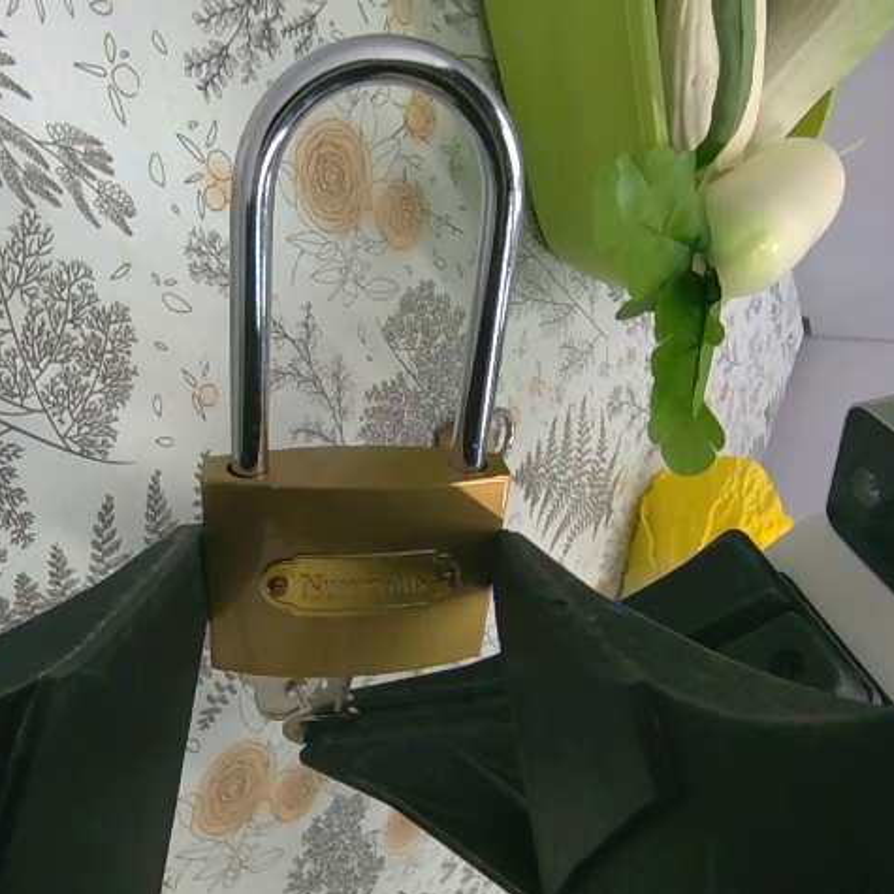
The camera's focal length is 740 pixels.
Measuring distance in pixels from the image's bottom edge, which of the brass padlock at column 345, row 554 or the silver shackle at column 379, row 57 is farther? the silver shackle
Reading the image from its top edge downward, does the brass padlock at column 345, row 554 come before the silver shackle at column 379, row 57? no
